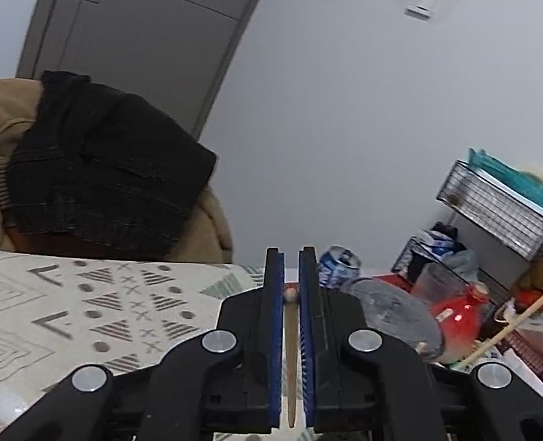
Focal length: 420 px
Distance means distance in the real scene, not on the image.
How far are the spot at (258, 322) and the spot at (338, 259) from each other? 52.8 cm.
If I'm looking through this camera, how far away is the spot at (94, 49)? 142.6 cm.
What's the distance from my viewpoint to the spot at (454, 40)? 95.7 cm.
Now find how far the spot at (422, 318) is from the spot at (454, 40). 77.9 cm.
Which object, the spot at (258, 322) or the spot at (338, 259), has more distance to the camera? The spot at (338, 259).
